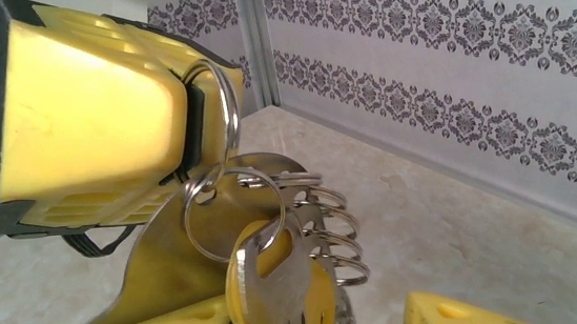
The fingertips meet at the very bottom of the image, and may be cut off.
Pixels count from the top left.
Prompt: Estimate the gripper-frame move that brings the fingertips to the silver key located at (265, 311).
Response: 1.1 cm left, 1.6 cm up and 1.6 cm back

